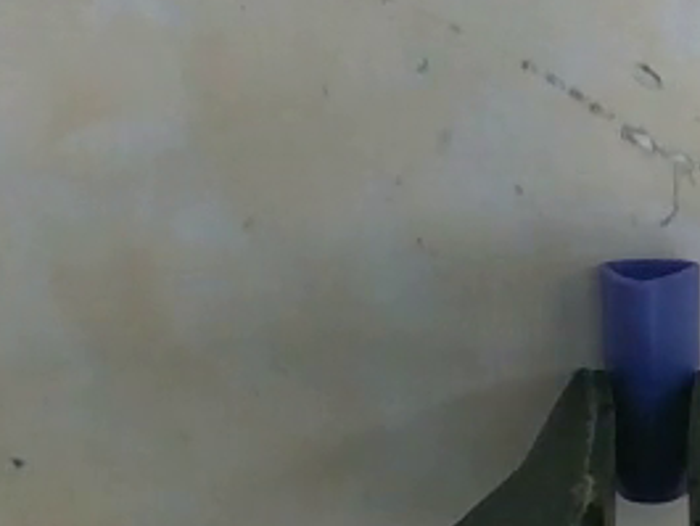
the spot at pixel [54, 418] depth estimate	0.170 m.
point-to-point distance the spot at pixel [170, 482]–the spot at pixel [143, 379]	0.015 m.
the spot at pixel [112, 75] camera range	0.156 m.
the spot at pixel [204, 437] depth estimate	0.166 m.
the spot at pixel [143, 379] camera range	0.166 m.
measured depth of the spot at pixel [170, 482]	0.169 m.
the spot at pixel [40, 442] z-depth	0.172 m.
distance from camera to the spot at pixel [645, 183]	0.142 m.
